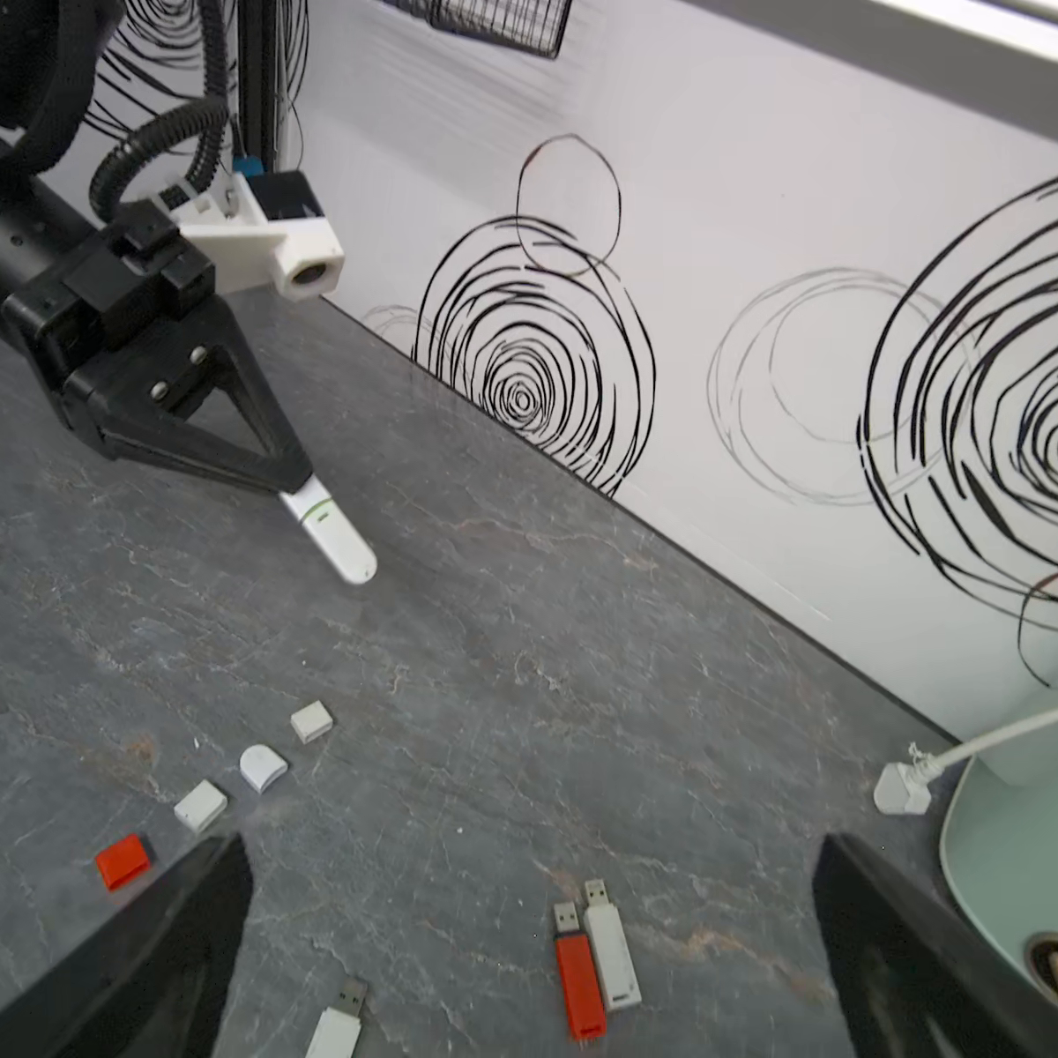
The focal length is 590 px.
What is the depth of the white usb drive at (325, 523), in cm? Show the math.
Physical size ≈ 4.9 cm
Opposite edges: (300, 489), (367, 581)
Apparent size = √((367 − 300)² + (581 − 489)²) = 114 px
Distance = focal length × physical size / apparent size = 590 × 4.9 / 114 = 25.4 cm
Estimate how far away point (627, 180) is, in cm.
54.4
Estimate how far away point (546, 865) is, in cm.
33.2
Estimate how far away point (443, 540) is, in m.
0.495
